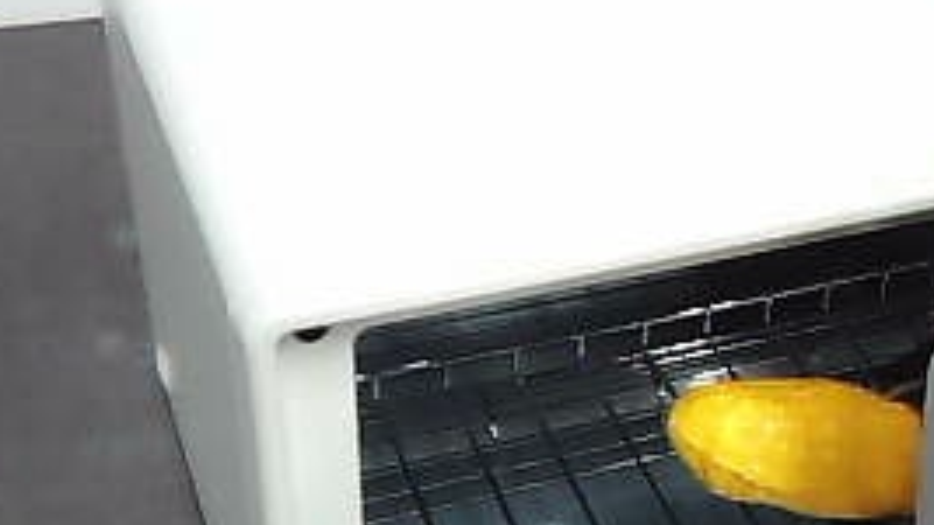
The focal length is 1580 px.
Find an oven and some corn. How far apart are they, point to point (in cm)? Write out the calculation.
Oven: pixel (627, 50), depth ≈ 42.8 cm
Corn: pixel (799, 446), depth ≈ 33.1 cm
Offset in the image plane ≈ 11.0 cm
Depth offset = 42.8 − 33.1 = 9.7 cm
Straight-line distance = √(offset in the image plane² + depth offset²) = √(11.0² + 9.7²) = 14.7 cm
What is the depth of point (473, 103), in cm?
40.3
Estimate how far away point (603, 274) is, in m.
0.361
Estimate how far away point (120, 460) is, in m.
0.581
